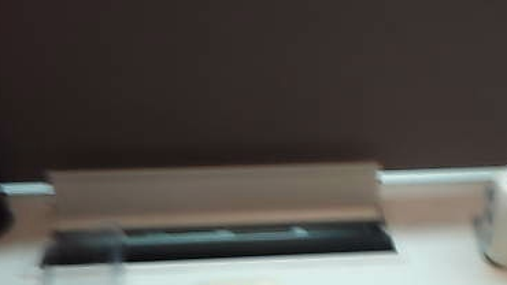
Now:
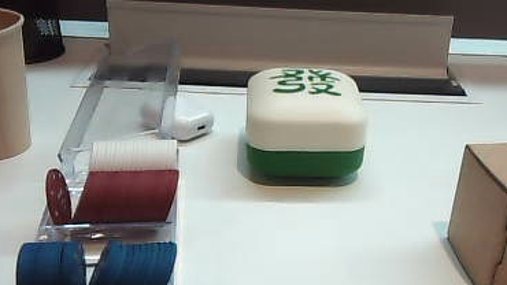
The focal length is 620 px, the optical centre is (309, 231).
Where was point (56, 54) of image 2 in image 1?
[1, 226]
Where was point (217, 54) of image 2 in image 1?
[160, 210]
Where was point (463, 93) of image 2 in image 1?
[392, 247]
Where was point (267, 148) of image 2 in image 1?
out of view
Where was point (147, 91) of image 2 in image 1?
[93, 279]
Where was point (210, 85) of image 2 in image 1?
[154, 259]
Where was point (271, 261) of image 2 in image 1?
out of view
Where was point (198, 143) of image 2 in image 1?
out of view
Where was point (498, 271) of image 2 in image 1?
out of view
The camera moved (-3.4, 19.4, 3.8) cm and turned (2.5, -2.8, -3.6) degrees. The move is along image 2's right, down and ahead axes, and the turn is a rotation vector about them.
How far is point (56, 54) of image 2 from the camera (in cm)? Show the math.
In image 1: (1, 226)
Lens distortion: small
With the camera's turn undone = (1, 226) rotated by (-2.5, 2.8, 3.6) degrees = (38, 235)
Parallax in y = 235 - 54 = 181 px
Pixels from centre = 235 - 231 = 4 px
Depth = (focal length * move down - pixels from centre * move ahead) / parallax = (620 * 19.4 - 4 * 3.8) / 181 = (12028 - 15.2) / 181 = 12012.8 / 181 = 66.4 cm
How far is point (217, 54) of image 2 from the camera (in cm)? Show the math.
In image 1: (160, 210)
Lens distortion: small
With the camera's turn undone = (160, 210) rotated by (-2.5, 2.8, 3.6) degrees = (193, 229)
Parallax in y = 229 - 54 = 175 px
Pixels from centre = 229 - 231 = -2 px
Depth = (focal length * move down - pixels from centre * move ahead) / parallax = (620 * 19.4 - (-2) * 3.8) / 175 = (12028 - (-7.6)) / 175 = 12035.6 / 175 = 68.8 cm
